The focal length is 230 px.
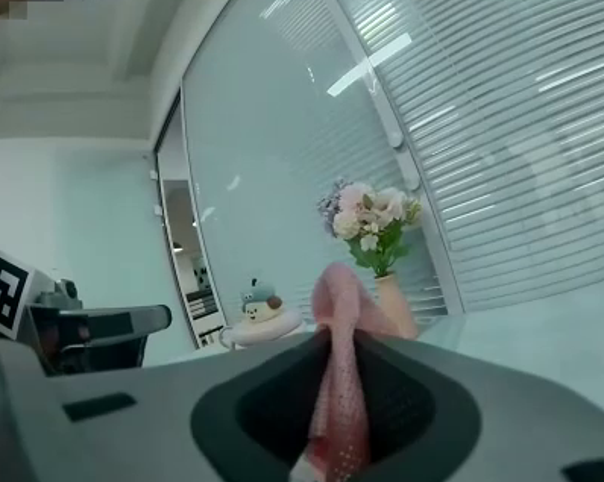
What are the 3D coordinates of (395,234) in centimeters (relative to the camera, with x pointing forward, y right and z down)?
(34.3, 14.7, -0.9)

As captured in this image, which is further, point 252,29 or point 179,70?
point 179,70

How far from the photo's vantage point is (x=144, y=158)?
75.47 inches

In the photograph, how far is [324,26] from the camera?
0.498 metres

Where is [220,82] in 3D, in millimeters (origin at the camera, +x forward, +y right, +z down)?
(928, -409, -732)

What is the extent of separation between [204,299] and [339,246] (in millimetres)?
2305

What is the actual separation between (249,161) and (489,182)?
75.7cm

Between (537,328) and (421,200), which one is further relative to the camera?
(421,200)

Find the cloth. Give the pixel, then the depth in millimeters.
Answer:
[340, 397], 94 millimeters

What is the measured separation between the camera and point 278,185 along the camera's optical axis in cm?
72.2

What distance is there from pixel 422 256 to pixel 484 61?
421 mm

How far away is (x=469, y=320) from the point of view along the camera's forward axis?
33.8 centimetres

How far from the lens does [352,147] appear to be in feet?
1.676

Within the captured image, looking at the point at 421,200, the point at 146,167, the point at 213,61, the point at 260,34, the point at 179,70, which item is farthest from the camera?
the point at 146,167

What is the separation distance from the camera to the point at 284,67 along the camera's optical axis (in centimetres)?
62.8

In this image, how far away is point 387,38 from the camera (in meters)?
0.387

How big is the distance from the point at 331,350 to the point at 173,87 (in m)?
1.996

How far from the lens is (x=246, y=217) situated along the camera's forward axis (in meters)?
0.884
